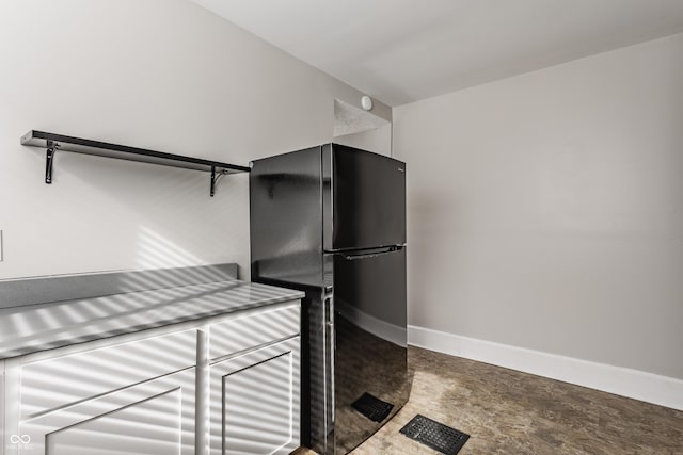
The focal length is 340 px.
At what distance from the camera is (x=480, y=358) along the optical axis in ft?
9.94

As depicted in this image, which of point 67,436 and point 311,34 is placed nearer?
point 67,436

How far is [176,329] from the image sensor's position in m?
1.25

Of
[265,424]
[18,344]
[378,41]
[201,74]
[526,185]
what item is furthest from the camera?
[526,185]

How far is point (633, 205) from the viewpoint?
2.41 metres

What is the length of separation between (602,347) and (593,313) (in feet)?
0.81

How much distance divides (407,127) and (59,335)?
10.6 feet

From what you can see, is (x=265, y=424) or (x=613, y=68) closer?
(x=265, y=424)

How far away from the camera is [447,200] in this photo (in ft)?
10.7

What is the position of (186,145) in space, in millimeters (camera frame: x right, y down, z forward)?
(-856, -453, 1899)

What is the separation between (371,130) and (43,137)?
295cm

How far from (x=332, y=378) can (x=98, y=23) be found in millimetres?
1997

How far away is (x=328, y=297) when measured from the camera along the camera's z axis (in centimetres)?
171

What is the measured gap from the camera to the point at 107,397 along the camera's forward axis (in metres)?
1.07

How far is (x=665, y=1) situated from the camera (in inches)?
76.0

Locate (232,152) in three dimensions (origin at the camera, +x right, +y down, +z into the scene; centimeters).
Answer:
(-67, -46, 212)

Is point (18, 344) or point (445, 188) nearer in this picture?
point (18, 344)

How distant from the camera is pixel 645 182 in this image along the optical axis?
7.79ft

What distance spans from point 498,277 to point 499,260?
15 centimetres

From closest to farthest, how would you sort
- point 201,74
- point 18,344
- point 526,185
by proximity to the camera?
point 18,344 → point 201,74 → point 526,185

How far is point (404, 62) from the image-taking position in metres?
2.65

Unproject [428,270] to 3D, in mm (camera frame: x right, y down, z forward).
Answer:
(857, 421, 3395)

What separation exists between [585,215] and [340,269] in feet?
6.69
